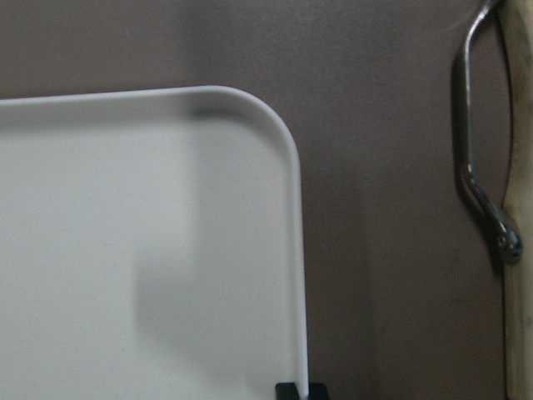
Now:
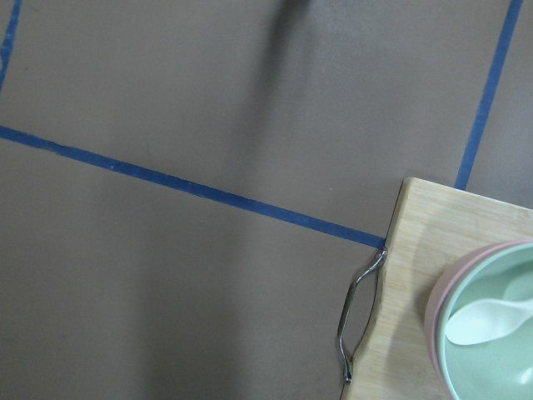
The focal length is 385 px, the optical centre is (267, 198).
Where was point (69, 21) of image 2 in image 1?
out of view
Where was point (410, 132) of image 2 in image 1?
out of view
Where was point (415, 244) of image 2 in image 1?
out of view
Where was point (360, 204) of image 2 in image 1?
out of view
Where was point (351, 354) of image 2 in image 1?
out of view
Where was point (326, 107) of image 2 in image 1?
out of view
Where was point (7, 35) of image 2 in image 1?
out of view
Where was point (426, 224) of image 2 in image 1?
out of view
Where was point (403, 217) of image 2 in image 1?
out of view
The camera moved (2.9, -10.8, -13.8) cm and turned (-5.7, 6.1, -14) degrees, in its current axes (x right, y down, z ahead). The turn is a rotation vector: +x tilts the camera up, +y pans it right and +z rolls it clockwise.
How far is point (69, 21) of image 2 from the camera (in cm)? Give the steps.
Same point in image 1: out of view, so can't triangulate
Depth ≈ 32.3 cm
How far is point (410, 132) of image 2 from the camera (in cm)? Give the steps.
Same point in image 1: out of view, so can't triangulate
Depth ≈ 32.6 cm
